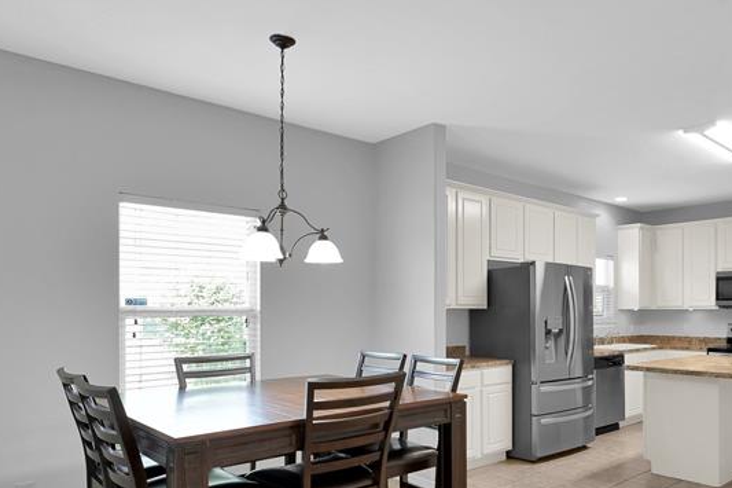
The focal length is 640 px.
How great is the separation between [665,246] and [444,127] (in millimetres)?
4013

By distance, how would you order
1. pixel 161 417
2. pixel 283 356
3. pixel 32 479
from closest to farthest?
pixel 161 417 < pixel 32 479 < pixel 283 356

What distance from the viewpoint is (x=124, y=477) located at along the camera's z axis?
240cm

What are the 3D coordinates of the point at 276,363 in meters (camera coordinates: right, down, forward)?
(-0.58, 0.82, 4.46)

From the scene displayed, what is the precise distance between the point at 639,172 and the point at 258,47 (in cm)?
383

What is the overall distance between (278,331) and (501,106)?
2122mm

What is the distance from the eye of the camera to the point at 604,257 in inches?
284

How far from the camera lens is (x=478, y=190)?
534 cm

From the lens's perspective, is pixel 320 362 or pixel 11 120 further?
pixel 320 362

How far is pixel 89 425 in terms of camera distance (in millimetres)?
2575

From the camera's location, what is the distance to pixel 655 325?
24.6ft

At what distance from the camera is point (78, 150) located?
3.91 meters

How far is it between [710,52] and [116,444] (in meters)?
3.20

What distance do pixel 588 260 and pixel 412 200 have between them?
248cm

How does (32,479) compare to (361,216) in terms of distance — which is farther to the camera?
(361,216)

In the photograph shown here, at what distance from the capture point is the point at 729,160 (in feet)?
16.6

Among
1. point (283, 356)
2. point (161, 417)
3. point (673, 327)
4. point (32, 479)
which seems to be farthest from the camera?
point (673, 327)

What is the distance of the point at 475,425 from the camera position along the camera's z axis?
484 centimetres

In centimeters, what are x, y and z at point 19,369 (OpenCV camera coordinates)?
(-175, 66, 362)

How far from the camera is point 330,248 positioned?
10.9 feet

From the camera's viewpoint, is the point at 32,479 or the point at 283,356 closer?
the point at 32,479

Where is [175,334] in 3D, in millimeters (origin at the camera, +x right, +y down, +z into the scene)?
(-1132, 571, 4146)

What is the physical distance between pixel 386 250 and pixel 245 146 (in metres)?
1.24
